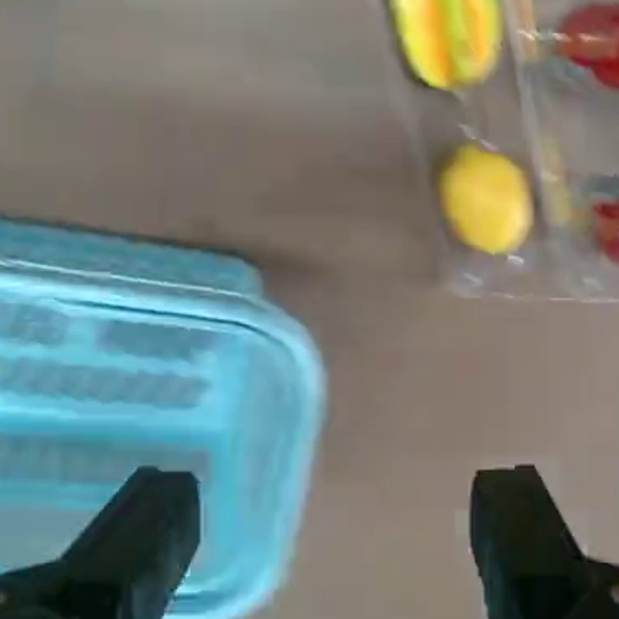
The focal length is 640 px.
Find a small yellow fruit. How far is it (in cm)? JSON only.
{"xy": [485, 197], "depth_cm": 47.5}
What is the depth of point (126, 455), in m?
0.51
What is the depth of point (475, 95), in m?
0.50
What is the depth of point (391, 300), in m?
0.55
